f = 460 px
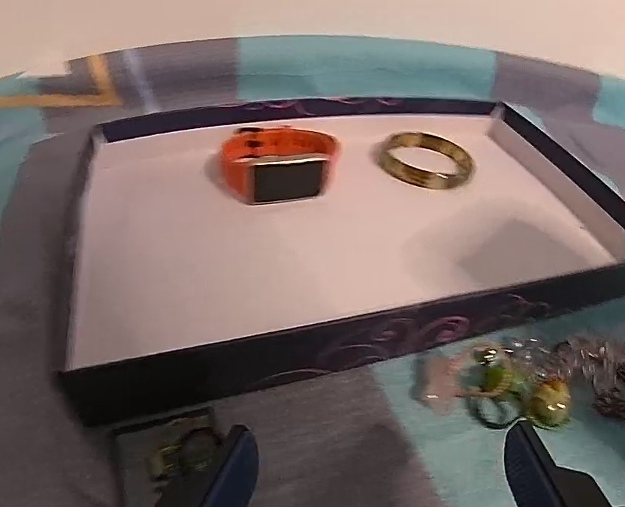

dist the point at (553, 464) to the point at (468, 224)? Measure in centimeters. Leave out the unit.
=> 18.1
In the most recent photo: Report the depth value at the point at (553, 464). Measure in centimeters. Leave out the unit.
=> 8.2
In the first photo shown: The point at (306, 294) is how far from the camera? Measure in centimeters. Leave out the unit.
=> 19.8
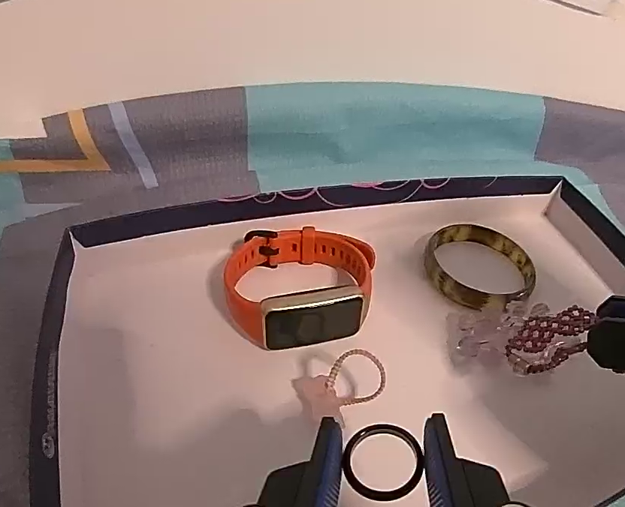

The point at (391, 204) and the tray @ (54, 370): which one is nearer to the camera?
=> tray @ (54, 370)
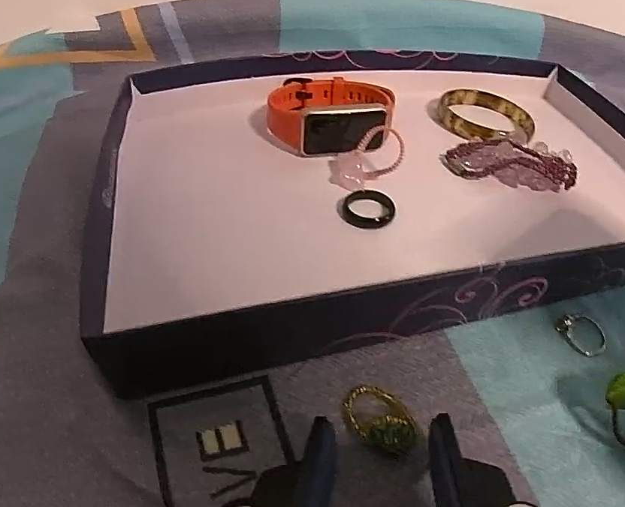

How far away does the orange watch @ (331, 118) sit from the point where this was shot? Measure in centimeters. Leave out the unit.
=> 21.1
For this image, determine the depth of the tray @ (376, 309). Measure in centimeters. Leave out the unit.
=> 13.4
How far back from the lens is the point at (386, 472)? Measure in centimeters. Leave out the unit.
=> 11.8
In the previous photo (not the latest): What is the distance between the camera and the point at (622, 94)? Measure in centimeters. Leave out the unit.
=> 38.5
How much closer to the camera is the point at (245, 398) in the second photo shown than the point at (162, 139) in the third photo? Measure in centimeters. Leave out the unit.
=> 6.4
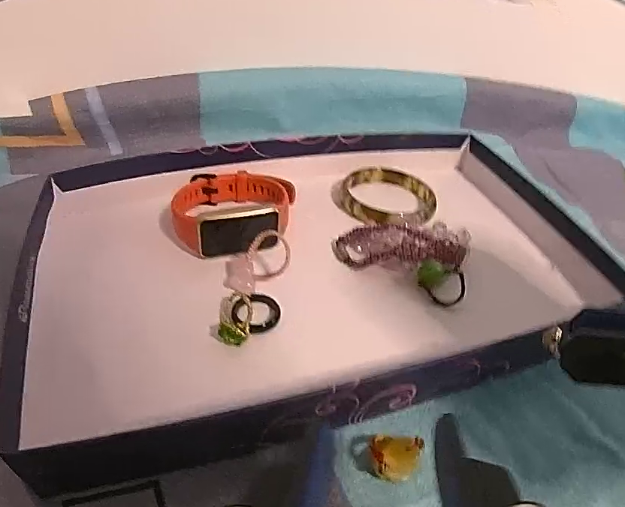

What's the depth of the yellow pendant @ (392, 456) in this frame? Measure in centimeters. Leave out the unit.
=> 15.0
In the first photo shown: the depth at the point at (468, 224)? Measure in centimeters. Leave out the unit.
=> 24.8
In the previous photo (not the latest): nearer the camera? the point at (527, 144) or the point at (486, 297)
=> point at (486, 297)
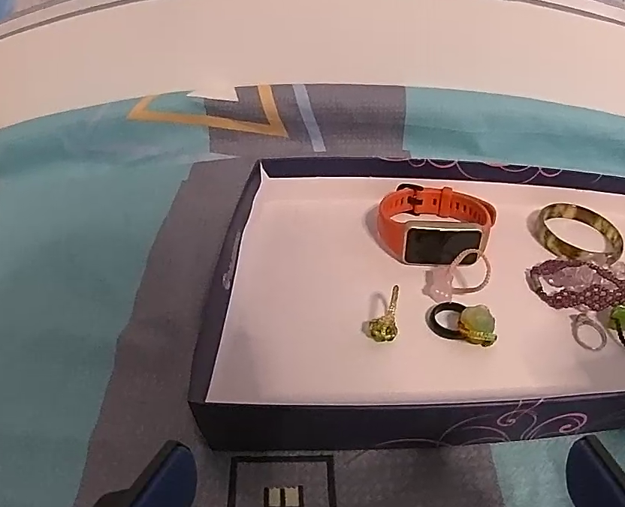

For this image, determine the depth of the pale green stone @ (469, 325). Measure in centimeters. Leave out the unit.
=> 19.7
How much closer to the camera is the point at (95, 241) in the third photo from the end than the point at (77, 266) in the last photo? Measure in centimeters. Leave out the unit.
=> 12.5
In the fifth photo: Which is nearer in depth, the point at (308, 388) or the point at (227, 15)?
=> point at (308, 388)
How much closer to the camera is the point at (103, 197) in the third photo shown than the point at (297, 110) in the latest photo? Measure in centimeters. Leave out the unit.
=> 21.7
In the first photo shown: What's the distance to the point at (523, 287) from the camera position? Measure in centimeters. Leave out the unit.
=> 17.0
